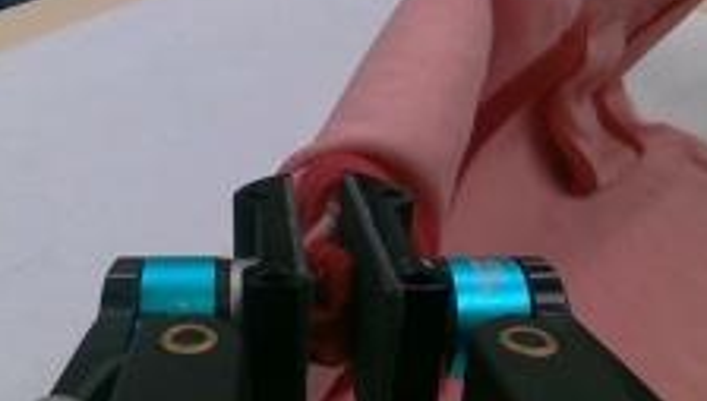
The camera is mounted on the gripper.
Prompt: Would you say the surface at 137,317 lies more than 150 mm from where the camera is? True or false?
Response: false

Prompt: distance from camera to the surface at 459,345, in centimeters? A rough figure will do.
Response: 9 cm, roughly.

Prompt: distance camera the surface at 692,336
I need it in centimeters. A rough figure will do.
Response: Estimated at 27 cm.

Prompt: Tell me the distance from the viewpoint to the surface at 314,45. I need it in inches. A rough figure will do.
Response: I'd estimate 16 in.

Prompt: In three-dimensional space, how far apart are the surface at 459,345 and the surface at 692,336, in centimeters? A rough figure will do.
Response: Approximately 21 cm.

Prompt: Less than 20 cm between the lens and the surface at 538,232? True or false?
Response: false

